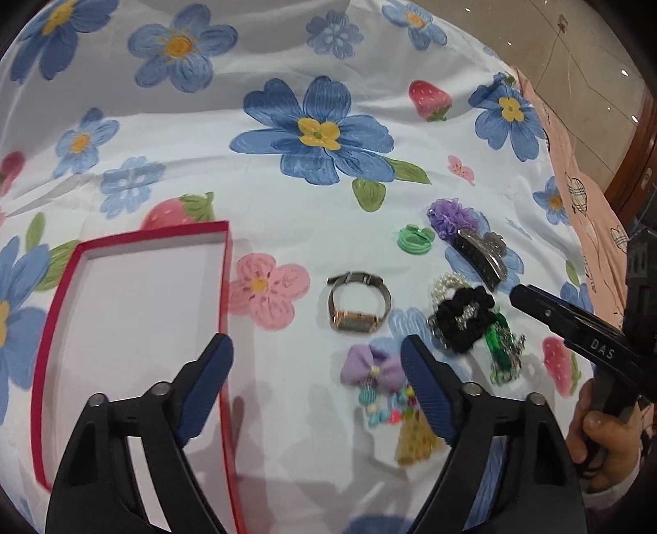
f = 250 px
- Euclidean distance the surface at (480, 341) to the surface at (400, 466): 0.157 m
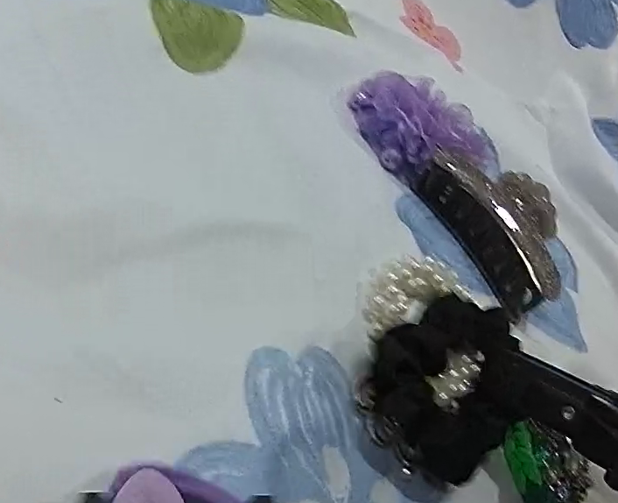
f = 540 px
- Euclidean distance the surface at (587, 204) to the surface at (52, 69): 0.507 m
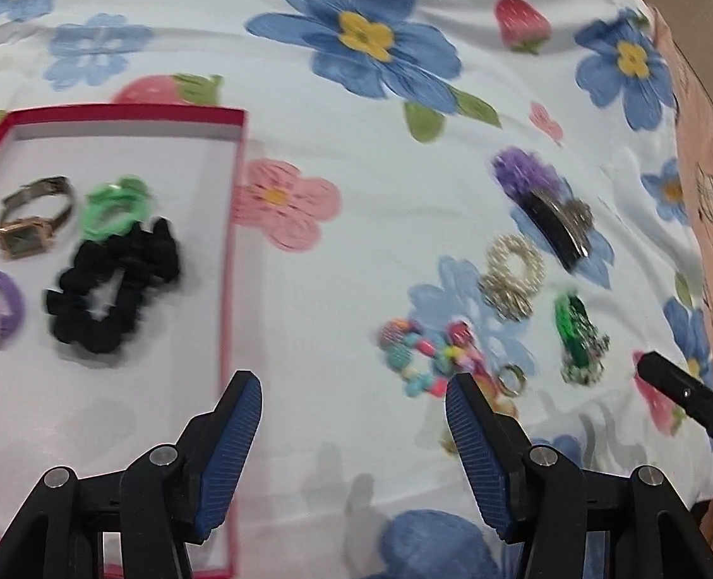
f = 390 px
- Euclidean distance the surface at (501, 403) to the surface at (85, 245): 0.272 m
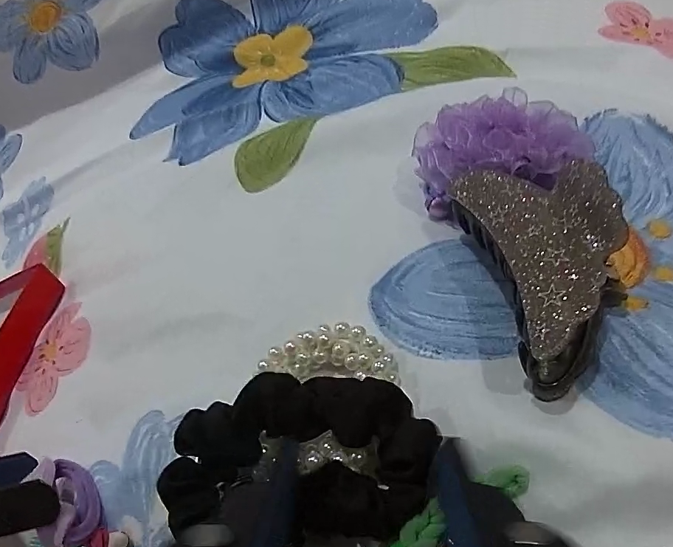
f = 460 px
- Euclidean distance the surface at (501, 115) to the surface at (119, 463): 0.228 m
